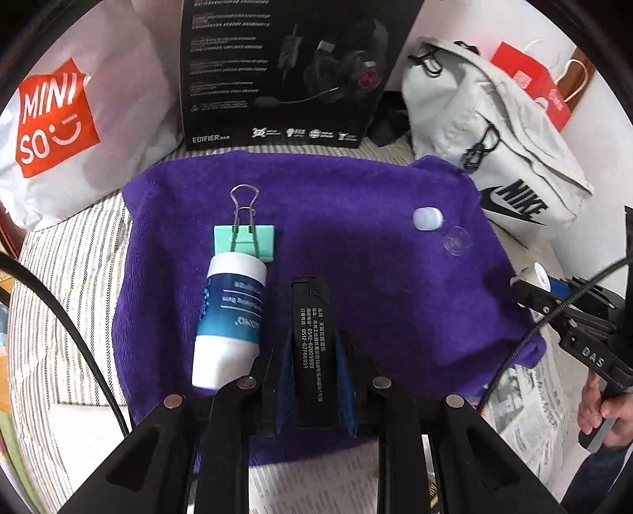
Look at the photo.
- Which one is deeper in the image, the spot at (372, 218) or the white-and-blue bottle at (232, 316)?
= spot at (372, 218)
- how far away is the black lighter at (313, 348) from the camera in this shot
(Unit: inches) Just the number.
= 4.5
- The spot at (238, 371) is how far from the white-and-blue bottle at (232, 316) (inches)? Just the number.
= 1.1
- I'd like the distance from the camera to the spot at (244, 306). (Unit: inches) Just the number.
= 4.7
- Identify whichever of the spot at (395, 99) and the spot at (245, 205) lies farther from the camera.
= spot at (395, 99)
- Camera distance of the spot at (238, 371) (inches)? Just the number.
= 4.2
- How much distance separates the camera from the spot at (173, 88) (inches)? Just the number.
= 5.8
